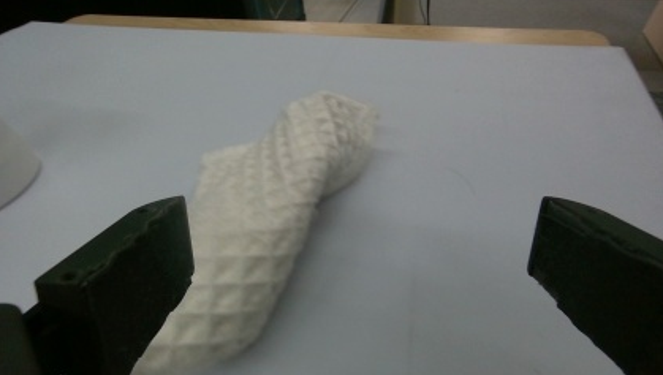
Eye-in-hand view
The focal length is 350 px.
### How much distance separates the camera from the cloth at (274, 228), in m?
0.166 m.

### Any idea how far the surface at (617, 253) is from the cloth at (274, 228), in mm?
131 mm.

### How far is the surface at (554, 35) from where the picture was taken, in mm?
379 mm.

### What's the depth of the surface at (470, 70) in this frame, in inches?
12.4 in.

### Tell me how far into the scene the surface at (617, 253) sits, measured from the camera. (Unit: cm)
6.4 cm.

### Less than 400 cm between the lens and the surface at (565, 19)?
Yes.

